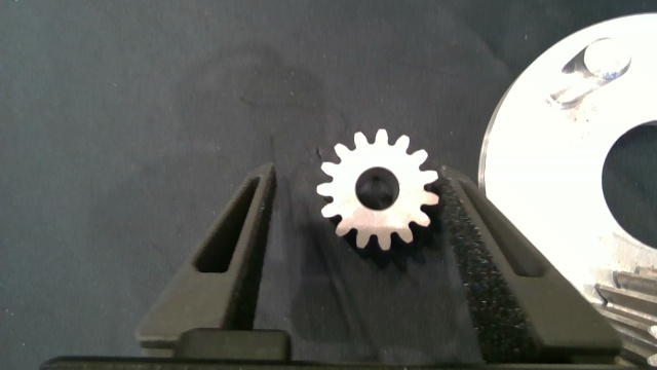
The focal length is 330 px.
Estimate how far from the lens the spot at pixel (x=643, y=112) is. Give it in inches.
~5.1 in.
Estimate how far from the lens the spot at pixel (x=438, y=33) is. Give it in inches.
~5.8 in.
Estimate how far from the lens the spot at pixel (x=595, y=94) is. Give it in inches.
~5.2 in.
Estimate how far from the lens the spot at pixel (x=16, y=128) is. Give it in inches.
~6.1 in.
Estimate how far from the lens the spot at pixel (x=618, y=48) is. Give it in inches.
~4.2 in.
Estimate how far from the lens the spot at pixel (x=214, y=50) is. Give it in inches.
~6.1 in.
